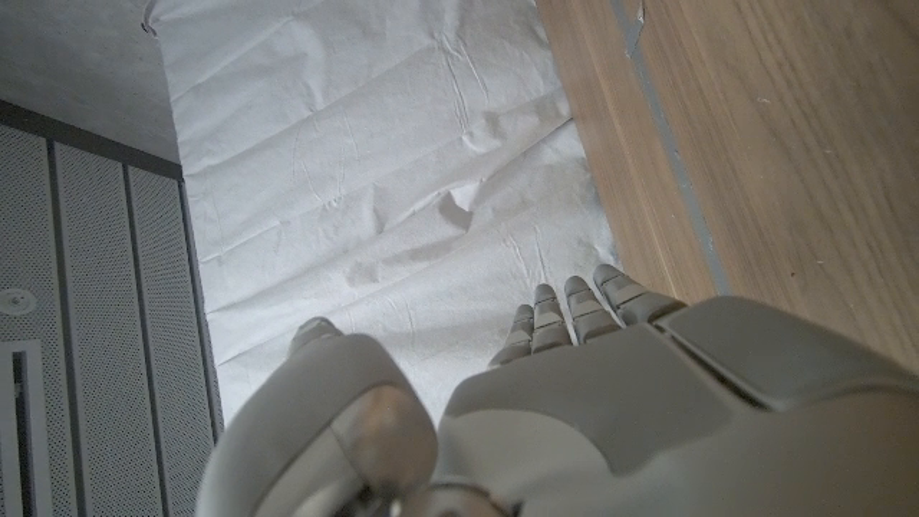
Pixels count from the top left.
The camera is 0.14 metres above the table.
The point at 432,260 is 0.31 metres above the table.
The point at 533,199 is 0.10 metres above the table.
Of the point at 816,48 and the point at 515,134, the point at 816,48 is lower.
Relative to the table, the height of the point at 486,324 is 0.25 metres.
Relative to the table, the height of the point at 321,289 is 0.54 metres.
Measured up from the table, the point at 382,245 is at 0.40 metres.
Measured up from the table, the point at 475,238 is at 0.22 metres.
